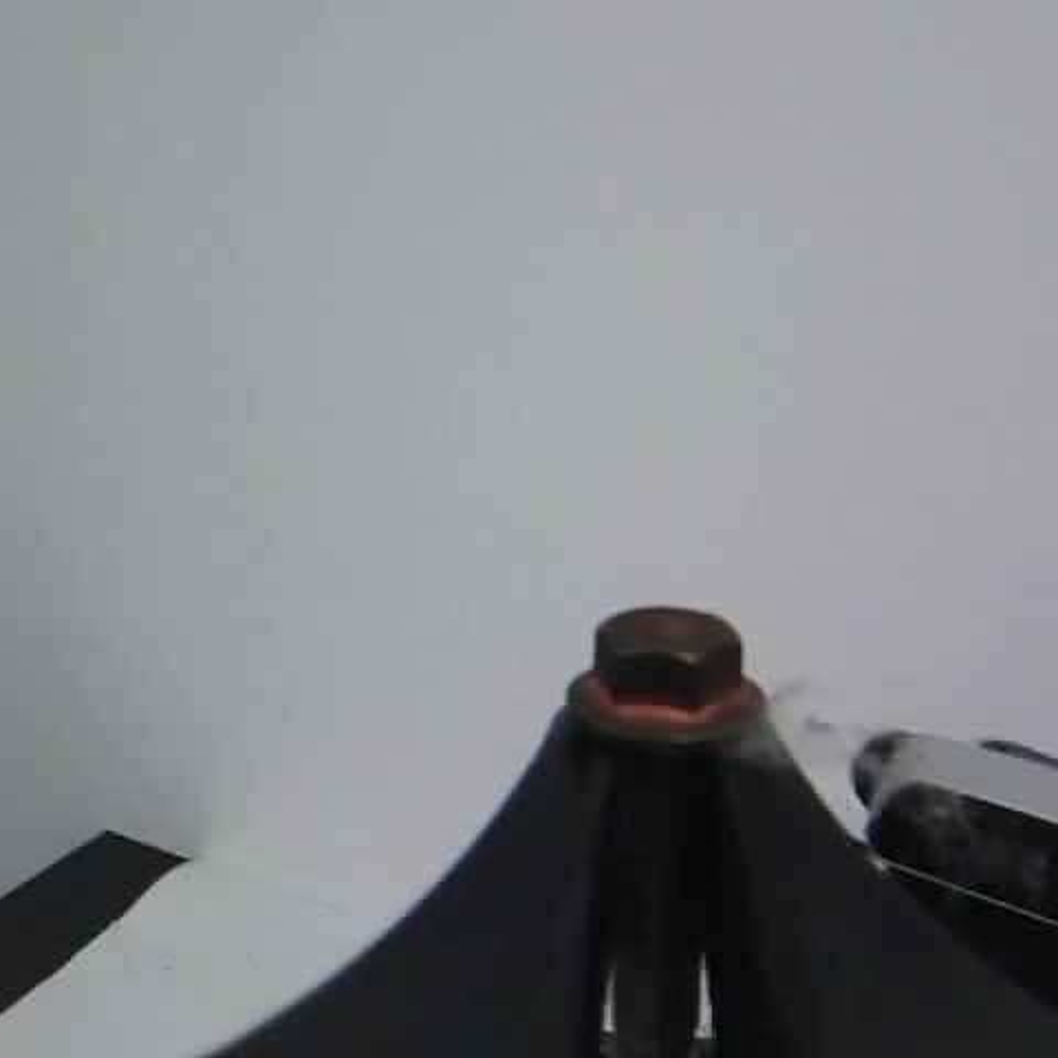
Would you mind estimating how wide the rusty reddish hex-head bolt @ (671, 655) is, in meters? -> 0.015 meters
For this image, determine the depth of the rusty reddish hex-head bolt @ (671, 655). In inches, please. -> 4.0 inches
